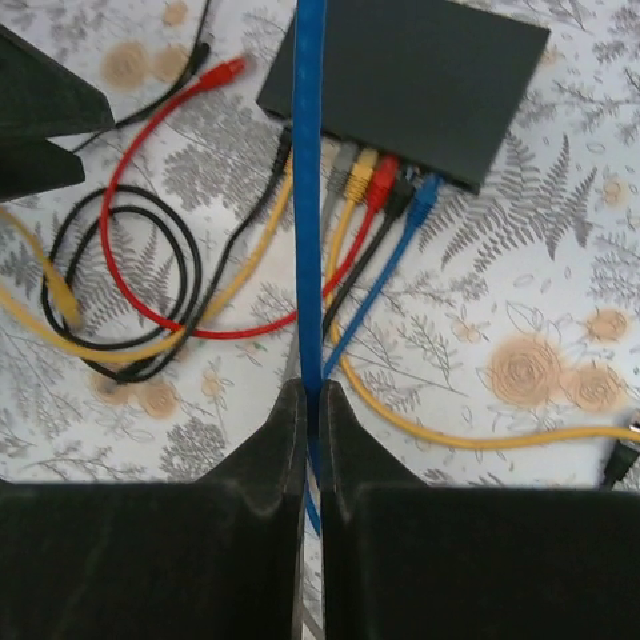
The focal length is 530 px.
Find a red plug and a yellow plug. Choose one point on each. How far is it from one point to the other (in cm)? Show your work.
Red plug: pixel (223, 74), depth ≈ 36.7 cm
Yellow plug: pixel (363, 170), depth ≈ 33.5 cm
Offset in the image plane ≈ 12.4 cm
Depth offset = 36.7 - 33.5 = 3.2 cm
Total distance = sqrt(offset in the image plane^2 + depth offset^2) = sqrt(12.4^2 + 3.2^2) = 12.8 cm
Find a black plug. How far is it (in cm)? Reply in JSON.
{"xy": [627, 452], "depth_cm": 29.7}
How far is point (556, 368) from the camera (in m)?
0.319
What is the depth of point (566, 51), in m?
0.325
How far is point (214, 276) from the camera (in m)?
0.360
